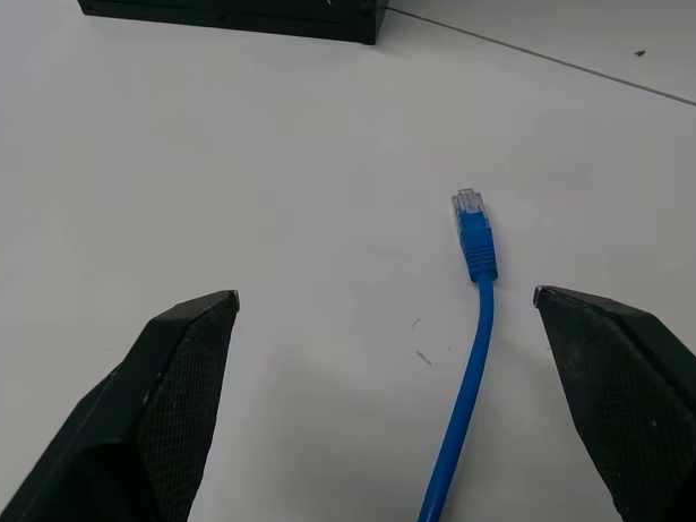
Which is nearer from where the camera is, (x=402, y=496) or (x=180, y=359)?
(x=180, y=359)

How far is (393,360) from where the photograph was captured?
14.4 centimetres

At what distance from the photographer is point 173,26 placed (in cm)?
27.3

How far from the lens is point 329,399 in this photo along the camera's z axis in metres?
0.131

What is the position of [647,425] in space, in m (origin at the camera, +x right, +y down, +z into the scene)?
(0.044, 0.024, 0.065)

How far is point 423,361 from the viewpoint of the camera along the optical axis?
0.143 meters

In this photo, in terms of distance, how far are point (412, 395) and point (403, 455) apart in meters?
0.019

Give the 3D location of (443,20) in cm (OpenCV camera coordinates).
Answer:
(5.7, -14.5, 26.8)

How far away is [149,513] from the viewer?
2.35 inches

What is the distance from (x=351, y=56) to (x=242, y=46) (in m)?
0.065

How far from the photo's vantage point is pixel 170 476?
0.063 m

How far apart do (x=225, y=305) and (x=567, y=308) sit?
0.230 feet

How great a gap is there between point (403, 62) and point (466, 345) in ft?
0.565

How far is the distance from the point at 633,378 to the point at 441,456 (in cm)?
5.8

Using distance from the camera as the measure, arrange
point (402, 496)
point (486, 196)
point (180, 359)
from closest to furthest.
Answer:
point (180, 359) < point (402, 496) < point (486, 196)

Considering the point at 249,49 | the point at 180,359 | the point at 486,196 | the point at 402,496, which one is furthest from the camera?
the point at 249,49

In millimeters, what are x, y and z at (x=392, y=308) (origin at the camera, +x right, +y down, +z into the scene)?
(15, 17, 157)

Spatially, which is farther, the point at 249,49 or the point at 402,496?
the point at 249,49

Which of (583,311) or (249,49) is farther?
(249,49)

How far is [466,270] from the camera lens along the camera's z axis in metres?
0.166

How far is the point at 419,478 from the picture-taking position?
0.387ft

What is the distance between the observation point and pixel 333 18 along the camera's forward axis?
249 millimetres
